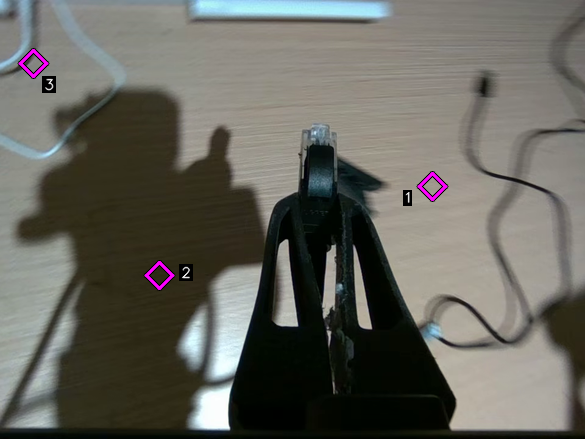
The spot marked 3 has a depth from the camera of 11.2 inches.
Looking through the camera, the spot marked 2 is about 11.2 inches away.
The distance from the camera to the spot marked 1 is 14.7 inches.
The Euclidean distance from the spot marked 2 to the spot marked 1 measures 10.1 inches.
